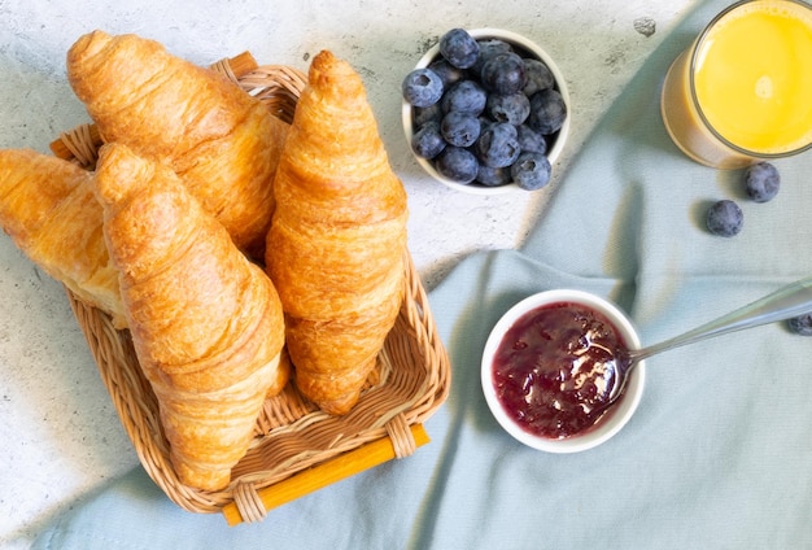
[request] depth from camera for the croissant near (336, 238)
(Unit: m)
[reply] about 0.443 m
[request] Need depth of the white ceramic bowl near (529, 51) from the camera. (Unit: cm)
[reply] about 50.6 cm
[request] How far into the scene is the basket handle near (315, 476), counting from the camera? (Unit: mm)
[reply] about 480 mm
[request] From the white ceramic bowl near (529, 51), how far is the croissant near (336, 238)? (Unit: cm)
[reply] about 12.8 cm
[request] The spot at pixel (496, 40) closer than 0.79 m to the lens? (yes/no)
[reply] yes
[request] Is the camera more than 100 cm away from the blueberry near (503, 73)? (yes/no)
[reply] no
